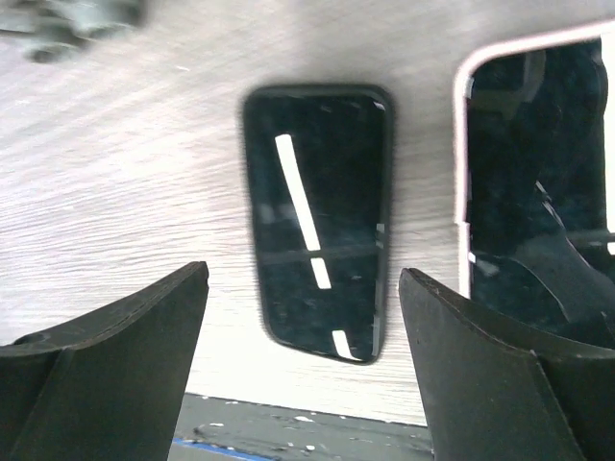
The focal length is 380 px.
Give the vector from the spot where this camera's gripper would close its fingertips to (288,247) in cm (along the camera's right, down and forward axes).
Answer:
(-0.8, -0.9, 5.8)

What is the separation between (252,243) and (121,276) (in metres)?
0.13

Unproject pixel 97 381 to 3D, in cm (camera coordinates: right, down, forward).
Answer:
(-4.2, 3.0, 7.4)

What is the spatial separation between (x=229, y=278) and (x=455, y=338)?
0.17 metres

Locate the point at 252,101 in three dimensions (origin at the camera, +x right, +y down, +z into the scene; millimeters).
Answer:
(-28, -64, 185)

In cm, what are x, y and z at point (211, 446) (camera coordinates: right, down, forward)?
(-8.6, 19.1, 33.0)

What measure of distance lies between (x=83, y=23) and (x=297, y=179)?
12.6cm

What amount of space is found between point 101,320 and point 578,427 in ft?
0.31

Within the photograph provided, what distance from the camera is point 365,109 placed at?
16.0 centimetres

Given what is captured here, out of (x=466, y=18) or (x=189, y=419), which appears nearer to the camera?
(x=466, y=18)

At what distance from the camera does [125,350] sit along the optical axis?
8.5cm

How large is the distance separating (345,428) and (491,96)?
224 mm

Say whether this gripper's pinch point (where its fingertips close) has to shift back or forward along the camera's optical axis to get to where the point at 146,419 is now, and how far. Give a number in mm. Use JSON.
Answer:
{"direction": "back", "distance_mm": 53}

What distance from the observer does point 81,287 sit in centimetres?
32.0

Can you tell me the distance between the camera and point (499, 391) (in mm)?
72

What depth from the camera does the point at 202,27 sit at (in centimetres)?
18.5

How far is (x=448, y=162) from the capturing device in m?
0.16

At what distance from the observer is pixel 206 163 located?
0.22 meters

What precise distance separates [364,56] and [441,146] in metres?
0.05

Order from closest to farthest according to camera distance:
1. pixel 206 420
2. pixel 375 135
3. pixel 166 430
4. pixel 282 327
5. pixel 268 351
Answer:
1. pixel 166 430
2. pixel 375 135
3. pixel 282 327
4. pixel 268 351
5. pixel 206 420

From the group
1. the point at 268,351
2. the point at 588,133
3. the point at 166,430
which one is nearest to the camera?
the point at 166,430

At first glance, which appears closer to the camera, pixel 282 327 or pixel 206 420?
pixel 282 327

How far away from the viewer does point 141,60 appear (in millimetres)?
207

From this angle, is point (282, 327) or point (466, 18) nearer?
point (466, 18)

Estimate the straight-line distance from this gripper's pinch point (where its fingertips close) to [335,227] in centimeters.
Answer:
4.8

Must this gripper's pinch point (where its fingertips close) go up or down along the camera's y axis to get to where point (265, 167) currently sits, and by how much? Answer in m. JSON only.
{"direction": "up", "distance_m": 0.050}

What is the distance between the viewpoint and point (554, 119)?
13.5cm
